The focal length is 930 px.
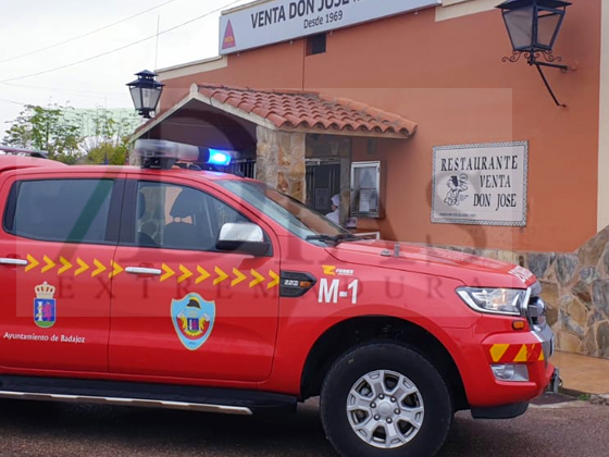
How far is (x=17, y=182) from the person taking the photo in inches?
259

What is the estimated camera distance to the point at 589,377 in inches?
364

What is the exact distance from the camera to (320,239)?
243 inches

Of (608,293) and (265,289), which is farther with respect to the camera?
(608,293)

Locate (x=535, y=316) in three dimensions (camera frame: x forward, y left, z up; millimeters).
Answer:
(6023, -1461, -554)

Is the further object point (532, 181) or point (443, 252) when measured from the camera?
point (532, 181)

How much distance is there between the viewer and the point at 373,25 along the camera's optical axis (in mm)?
13350

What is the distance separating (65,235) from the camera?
251 inches

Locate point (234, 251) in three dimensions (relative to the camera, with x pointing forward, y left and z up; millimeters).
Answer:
(6003, 454, -151)

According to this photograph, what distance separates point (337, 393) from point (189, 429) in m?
1.52

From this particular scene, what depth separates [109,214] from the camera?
635 cm

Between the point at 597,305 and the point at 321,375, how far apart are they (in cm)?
534

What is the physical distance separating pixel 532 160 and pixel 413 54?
2.51m

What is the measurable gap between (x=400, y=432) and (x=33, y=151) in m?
4.31

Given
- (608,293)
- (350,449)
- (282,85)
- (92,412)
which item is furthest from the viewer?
(282,85)

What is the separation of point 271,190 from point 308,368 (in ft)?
4.85

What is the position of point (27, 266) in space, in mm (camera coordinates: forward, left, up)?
(6266, 1889, -257)

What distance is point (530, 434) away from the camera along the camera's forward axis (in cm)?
699

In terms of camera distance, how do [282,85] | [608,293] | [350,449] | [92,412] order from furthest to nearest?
[282,85], [608,293], [92,412], [350,449]

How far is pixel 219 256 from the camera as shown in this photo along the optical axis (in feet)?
19.8

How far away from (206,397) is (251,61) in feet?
35.5

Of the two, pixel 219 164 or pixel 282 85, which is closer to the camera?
pixel 219 164

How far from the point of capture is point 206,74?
17319 mm
